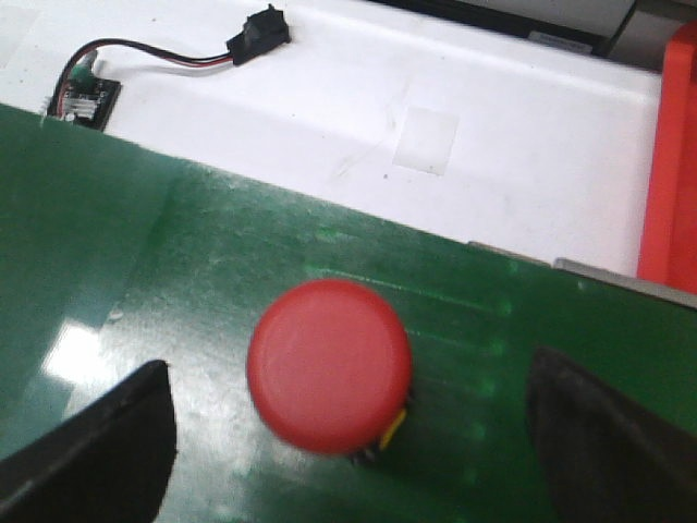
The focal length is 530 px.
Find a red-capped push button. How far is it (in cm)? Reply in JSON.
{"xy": [330, 354], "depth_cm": 13.2}
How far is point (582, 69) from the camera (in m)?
0.329
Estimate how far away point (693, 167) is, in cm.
30.0
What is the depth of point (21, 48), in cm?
33.7
